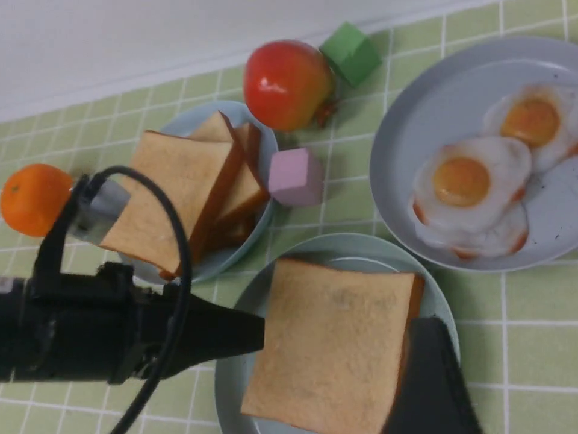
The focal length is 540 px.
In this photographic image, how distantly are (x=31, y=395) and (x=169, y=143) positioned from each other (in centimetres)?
29.1

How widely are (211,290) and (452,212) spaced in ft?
0.74

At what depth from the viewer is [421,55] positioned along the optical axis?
47.6 centimetres

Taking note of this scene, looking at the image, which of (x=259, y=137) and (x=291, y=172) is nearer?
(x=291, y=172)

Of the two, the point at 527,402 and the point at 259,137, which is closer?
the point at 527,402

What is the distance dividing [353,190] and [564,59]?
0.19 m

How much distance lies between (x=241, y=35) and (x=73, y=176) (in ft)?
0.87

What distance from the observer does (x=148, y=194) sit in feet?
1.59

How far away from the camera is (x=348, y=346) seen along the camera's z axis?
0.36 meters

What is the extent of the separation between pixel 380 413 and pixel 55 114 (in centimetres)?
60.0

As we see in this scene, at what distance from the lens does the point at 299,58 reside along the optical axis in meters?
0.45

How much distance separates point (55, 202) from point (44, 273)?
11.07 inches

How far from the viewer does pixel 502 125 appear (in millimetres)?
398

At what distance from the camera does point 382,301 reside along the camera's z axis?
36.7 centimetres

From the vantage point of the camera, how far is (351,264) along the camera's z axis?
421mm

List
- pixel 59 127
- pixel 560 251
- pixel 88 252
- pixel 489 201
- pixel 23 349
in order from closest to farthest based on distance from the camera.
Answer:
pixel 23 349, pixel 560 251, pixel 489 201, pixel 88 252, pixel 59 127

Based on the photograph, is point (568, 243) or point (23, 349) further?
point (568, 243)

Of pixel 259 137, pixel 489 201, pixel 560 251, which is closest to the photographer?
pixel 560 251

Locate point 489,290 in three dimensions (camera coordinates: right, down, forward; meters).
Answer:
(0.136, 0.050, 0.362)

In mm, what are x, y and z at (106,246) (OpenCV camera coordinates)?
(-158, 26, 488)

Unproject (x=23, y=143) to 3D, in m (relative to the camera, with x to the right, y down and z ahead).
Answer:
(-0.353, -0.098, 0.761)

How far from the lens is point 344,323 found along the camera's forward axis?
0.37 meters

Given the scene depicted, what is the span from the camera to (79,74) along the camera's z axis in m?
0.69
